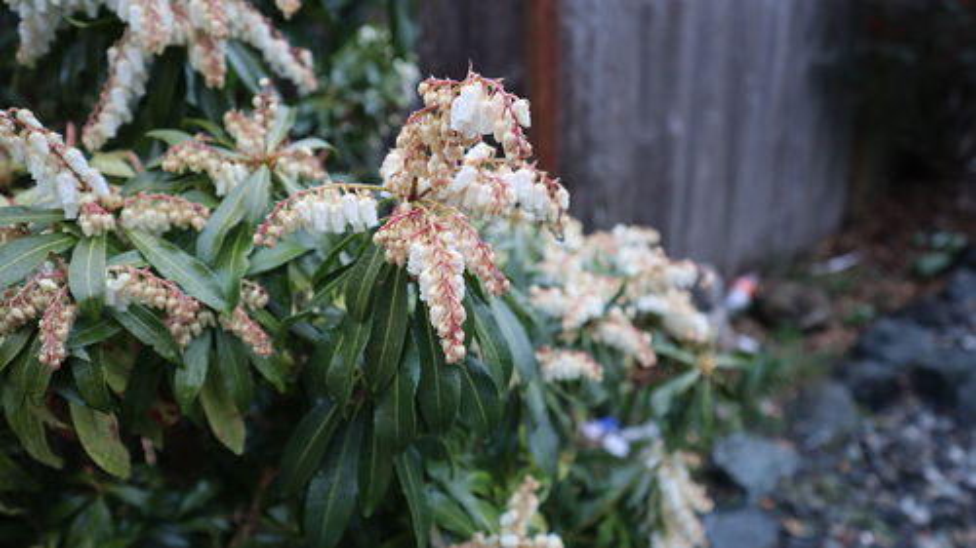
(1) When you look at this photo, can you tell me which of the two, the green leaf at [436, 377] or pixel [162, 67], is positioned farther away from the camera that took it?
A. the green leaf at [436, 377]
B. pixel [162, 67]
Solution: B
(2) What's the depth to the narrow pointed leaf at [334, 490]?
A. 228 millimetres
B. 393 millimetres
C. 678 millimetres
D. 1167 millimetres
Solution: C
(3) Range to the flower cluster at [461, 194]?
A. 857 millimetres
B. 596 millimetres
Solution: B
